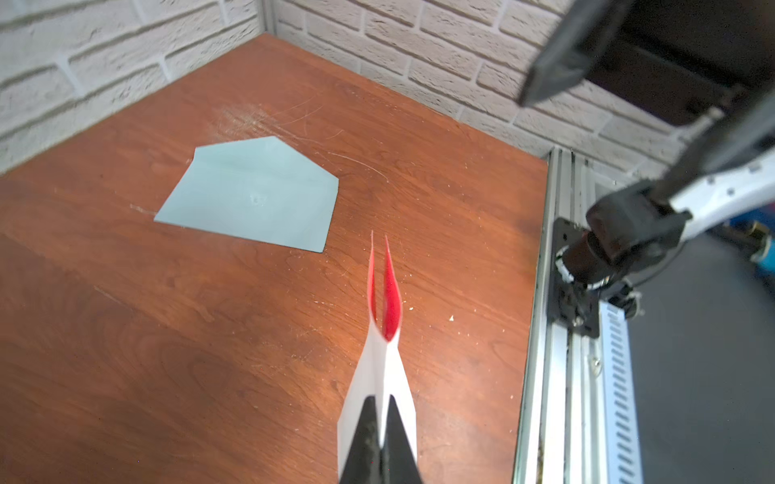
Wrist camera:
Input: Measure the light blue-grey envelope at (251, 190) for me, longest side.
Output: 22.0 centimetres
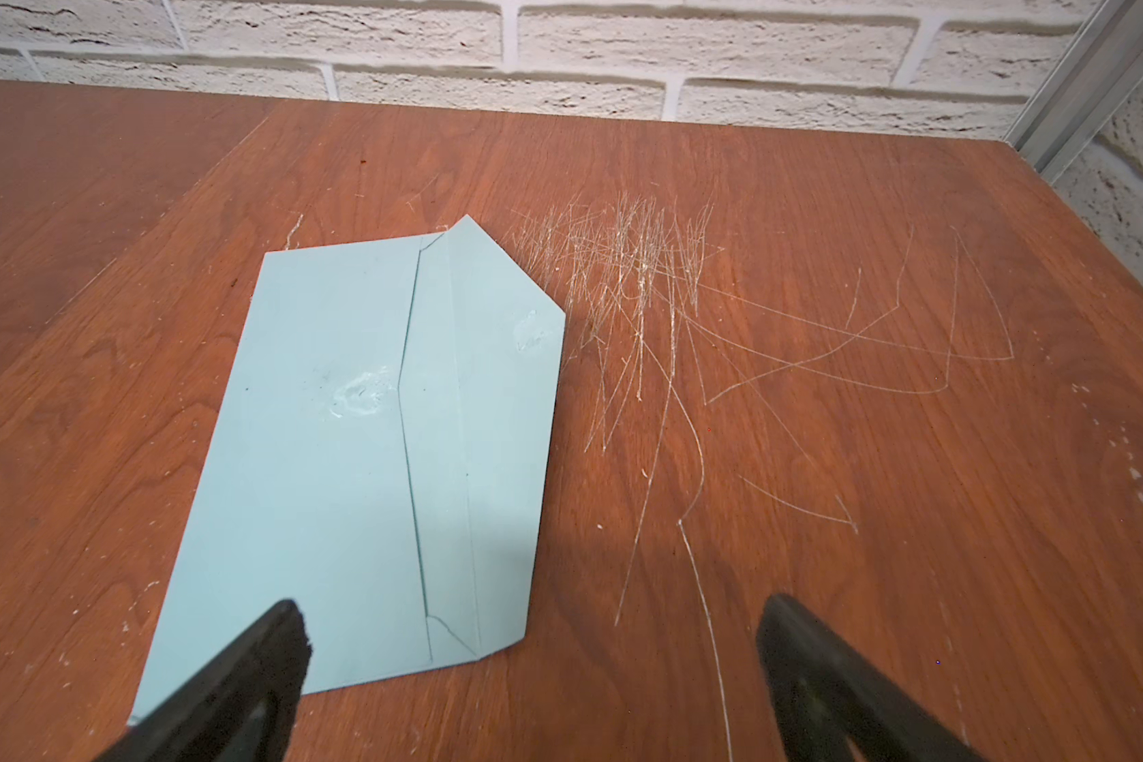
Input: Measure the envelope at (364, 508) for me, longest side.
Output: 22.8 centimetres
